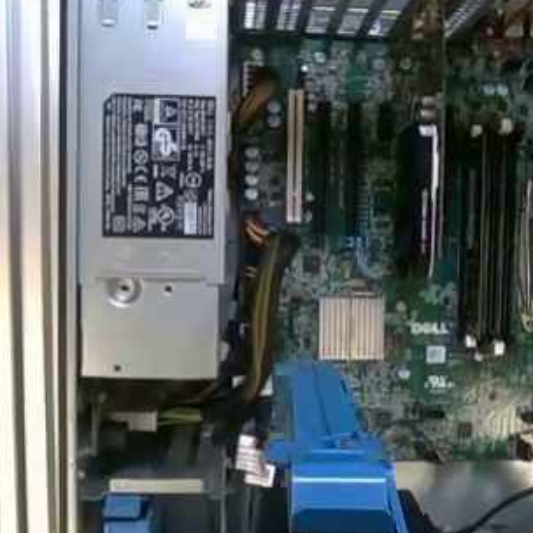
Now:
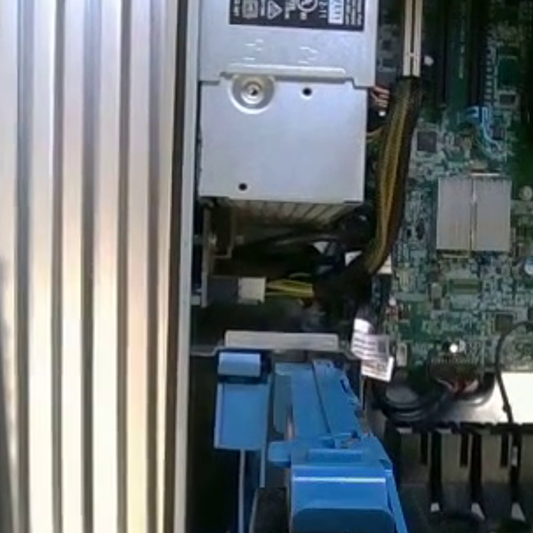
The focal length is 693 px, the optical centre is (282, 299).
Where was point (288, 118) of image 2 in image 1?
[153, 311]
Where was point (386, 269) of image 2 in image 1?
[267, 391]
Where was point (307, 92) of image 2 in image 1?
[168, 289]
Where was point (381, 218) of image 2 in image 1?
[255, 355]
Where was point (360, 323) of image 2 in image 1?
[244, 439]
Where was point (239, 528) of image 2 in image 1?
out of view
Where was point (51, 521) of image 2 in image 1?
out of view
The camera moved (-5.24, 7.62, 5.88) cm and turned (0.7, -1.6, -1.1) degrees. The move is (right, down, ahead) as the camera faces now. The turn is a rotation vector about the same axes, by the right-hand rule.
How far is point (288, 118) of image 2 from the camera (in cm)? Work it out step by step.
Same point in image 1: (153, 311)
Lens distortion: small
With the camera's turn undone = (153, 311) rotated by (-0.7, 1.6, 1.1) degrees = (173, 317)
Parallax in y = 317 - 118 = 199 px
Pixels from centre = 317 - 299 = 18 px
Depth = (focal length * move down - pixels from centre * move ahead) / parallax = (693 * 7.62 - 18 * 5.88) / 199 = (5280.66 - 105.84) / 199 = 5174.82 / 199 = 26.0 cm
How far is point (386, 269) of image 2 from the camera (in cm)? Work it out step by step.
Same point in image 1: (267, 391)
Lens distortion: small
With the camera's turn undone = (267, 391) rotated by (-0.7, 1.6, 1.1) degrees = (284, 399)
Parallax in y = 399 - 269 = 130 px
Pixels from centre = 399 - 299 = 100 px
Depth = (focal length * move down - pixels from centre * move ahead) / parallax = (693 * 7.62 - 100 * 5.88) / 130 = (5280.66 - 588) / 130 = 4692.66 / 130 = 36.1 cm
